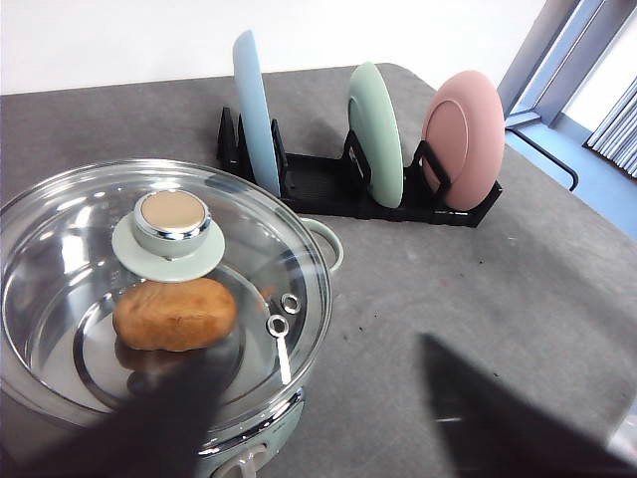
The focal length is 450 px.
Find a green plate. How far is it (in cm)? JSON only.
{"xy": [372, 119], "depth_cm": 54.1}
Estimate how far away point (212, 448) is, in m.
0.259
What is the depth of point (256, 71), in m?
0.461
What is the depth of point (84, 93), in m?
0.669
